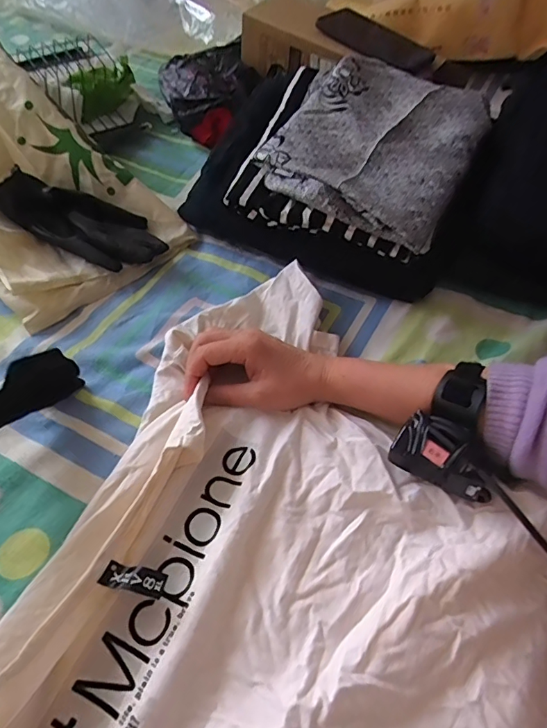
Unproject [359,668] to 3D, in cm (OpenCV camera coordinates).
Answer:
(5.4, 19.1, 29.6)

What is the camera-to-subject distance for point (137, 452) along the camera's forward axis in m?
0.373

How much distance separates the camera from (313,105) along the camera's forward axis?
52.1 centimetres

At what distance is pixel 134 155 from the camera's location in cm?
66.5

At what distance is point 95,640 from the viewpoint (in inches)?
12.15

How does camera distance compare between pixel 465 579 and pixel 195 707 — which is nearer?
pixel 195 707

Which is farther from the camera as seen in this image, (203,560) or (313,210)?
(313,210)

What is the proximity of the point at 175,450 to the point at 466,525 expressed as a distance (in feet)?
0.746

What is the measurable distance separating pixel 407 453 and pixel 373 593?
0.337 feet

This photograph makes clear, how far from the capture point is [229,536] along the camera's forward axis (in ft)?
1.123

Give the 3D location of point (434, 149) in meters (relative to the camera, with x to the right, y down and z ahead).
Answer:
(0.168, -0.224, 0.493)

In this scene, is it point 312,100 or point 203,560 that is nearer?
point 203,560

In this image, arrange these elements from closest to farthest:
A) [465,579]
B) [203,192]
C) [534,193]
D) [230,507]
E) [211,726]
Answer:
[211,726] < [465,579] < [230,507] < [203,192] < [534,193]

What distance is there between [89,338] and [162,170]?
0.301 m

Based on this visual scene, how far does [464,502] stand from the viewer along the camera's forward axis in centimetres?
36.2

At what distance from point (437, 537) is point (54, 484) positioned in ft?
0.981

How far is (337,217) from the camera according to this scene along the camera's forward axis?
45.6cm

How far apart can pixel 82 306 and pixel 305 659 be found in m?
0.379

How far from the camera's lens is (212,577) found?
324mm

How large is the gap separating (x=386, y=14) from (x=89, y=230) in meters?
0.589

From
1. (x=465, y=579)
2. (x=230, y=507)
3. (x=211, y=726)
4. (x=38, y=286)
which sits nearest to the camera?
(x=211, y=726)

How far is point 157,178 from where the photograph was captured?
25.14 inches

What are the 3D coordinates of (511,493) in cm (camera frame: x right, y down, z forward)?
(18.3, 10.0, 36.4)
